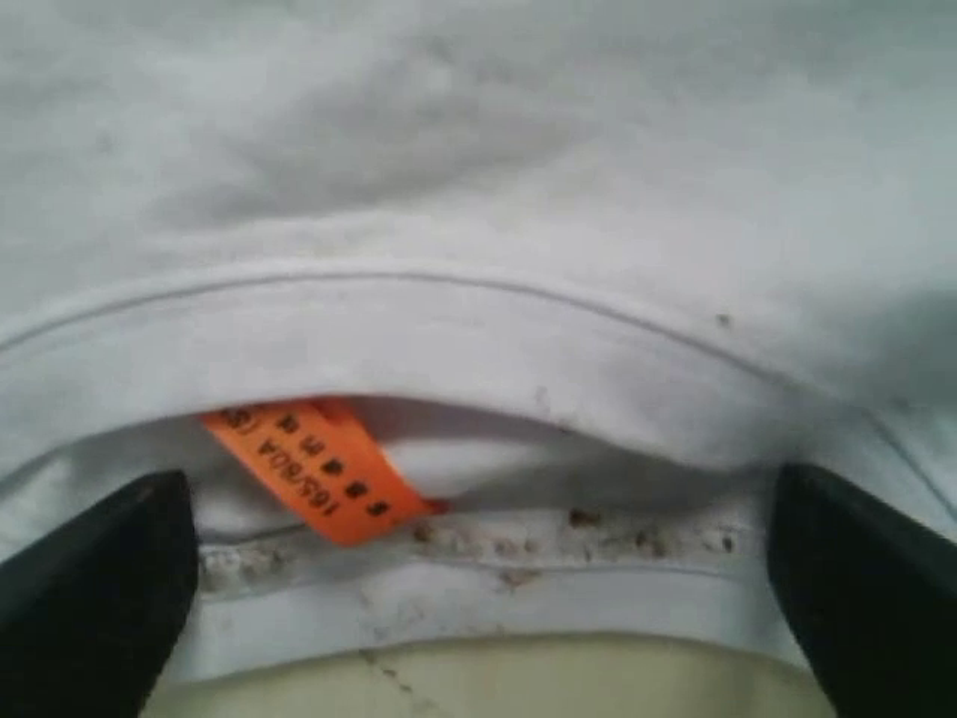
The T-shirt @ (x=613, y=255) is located 4.7 cm from the end effector's fingertips.
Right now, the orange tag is 3.1 cm from the gripper tips.
